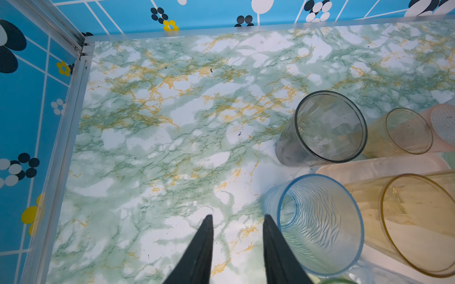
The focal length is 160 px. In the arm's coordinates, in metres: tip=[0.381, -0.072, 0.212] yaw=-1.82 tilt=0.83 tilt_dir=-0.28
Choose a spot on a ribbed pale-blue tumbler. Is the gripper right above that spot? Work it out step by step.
Ribbed pale-blue tumbler: at (320, 228)
Spot straight below the gripper: (231, 205)
Gap right in the image ~ 0.116 m
Gap up in the image ~ -0.024 m
Image right, in the arm's axes = (cos(yaw), sin(yaw)) = (cos(-1.82), sin(-1.82)) = (-0.247, -0.969)
Image up, in the arm's axes = (-sin(yaw), cos(yaw)) = (0.969, -0.247)
Move = gap right * image right + gap up * image up = 0.116 * (-0.247, -0.969) + (-0.024) * (0.969, -0.247) = (-0.052, -0.106) m
Goal = tip + move = (0.381, -0.072) + (-0.052, -0.106) = (0.329, -0.178) m
Distance to move = sqrt((-0.052)**2 + (-0.106)**2) = 0.118 m
Lined up (within 0.02 m)? 0.118 >= 0.02, so no
